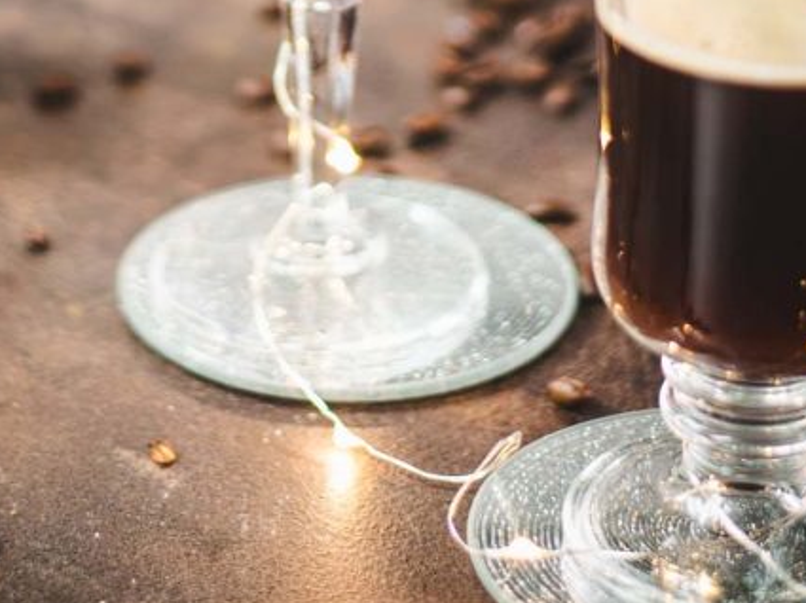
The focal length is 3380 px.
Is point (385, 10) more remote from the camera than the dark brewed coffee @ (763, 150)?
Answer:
Yes
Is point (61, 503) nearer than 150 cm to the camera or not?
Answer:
Yes
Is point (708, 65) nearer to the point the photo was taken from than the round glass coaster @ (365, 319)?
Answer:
Yes
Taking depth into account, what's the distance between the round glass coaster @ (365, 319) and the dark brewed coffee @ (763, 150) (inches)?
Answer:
5.4 in
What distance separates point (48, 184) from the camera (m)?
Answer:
0.757 m
